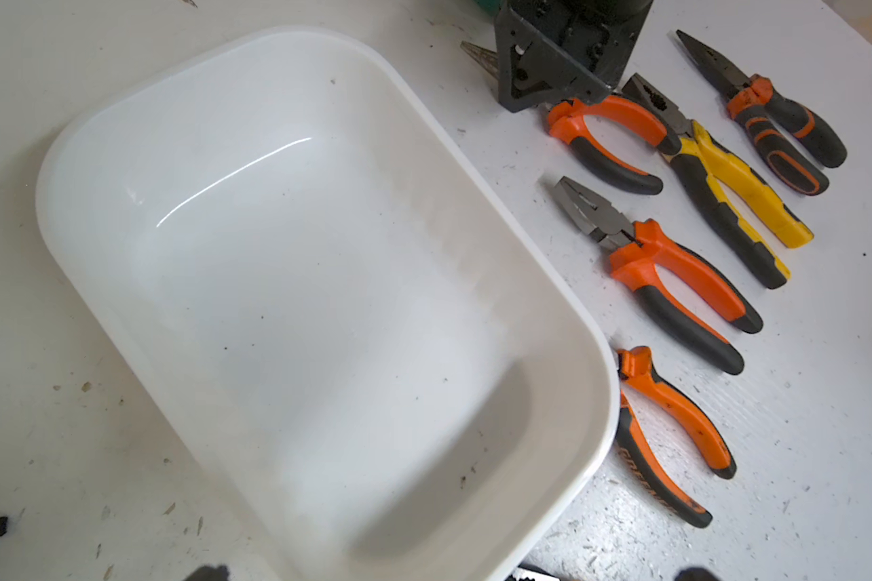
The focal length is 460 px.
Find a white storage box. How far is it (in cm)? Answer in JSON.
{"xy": [296, 280], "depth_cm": 25.2}
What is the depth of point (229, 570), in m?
0.212
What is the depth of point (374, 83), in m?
0.237
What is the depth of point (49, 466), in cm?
20.6
